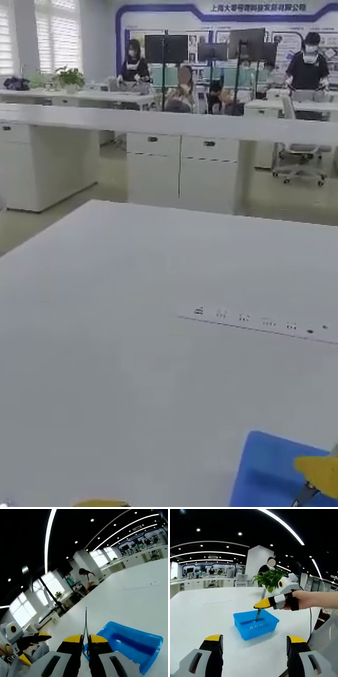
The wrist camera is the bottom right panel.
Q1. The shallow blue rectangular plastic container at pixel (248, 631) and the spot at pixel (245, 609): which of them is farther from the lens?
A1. spot at pixel (245, 609)

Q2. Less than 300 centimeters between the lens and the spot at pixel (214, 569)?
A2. No.

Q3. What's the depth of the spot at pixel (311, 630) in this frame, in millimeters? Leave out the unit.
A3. 278

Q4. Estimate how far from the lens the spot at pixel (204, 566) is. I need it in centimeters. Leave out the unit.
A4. 418.6

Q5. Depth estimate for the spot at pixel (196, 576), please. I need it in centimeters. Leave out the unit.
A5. 404.6

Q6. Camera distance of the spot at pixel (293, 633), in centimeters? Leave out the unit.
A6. 26.7

